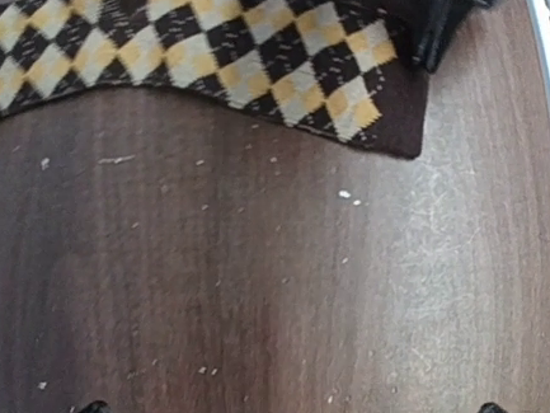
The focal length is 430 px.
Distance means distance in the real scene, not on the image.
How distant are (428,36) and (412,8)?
4.0 centimetres

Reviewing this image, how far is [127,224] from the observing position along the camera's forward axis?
0.679 ft

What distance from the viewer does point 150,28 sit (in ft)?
0.696

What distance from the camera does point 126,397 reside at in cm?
19.7

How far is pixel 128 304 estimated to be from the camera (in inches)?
7.96

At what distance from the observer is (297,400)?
195mm

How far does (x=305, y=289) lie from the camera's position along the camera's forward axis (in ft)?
0.662

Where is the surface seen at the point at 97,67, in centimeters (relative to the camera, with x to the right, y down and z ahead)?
(-9.6, -7.4, 20.9)

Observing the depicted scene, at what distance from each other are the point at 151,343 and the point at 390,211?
0.135 metres

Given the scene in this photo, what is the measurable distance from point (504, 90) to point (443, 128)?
0.048 meters

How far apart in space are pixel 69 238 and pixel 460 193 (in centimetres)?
20.4

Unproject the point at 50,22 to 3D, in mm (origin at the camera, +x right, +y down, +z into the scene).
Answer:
(-136, -111, 218)

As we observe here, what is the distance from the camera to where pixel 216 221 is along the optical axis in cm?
20.6

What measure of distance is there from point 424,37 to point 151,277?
18.0cm

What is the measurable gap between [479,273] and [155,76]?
19.6 cm

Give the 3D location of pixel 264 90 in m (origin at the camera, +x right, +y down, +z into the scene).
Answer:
(-0.005, -0.057, 0.208)

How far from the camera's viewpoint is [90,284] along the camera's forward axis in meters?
0.204

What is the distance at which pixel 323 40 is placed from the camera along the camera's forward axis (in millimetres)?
208
